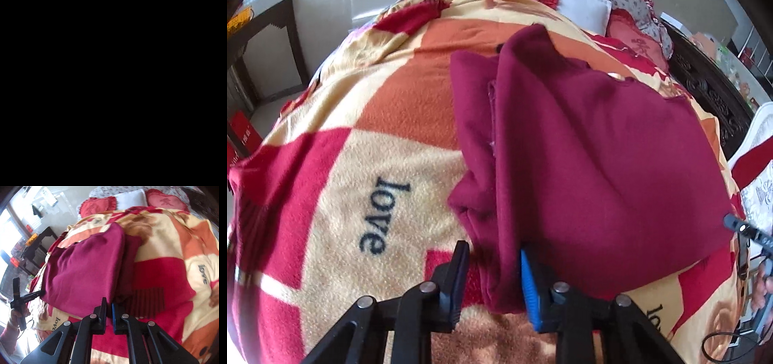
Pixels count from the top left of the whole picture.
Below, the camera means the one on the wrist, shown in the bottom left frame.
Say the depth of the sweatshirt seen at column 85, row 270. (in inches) I'd estimate 8.4 inches.
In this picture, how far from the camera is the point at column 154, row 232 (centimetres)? 17.8 centimetres, roughly.
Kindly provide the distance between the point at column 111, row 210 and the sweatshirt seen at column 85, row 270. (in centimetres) Best guess: 63.5 centimetres.
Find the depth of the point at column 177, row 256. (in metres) That's 0.152 metres.
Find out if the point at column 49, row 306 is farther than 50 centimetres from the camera no
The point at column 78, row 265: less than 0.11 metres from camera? no
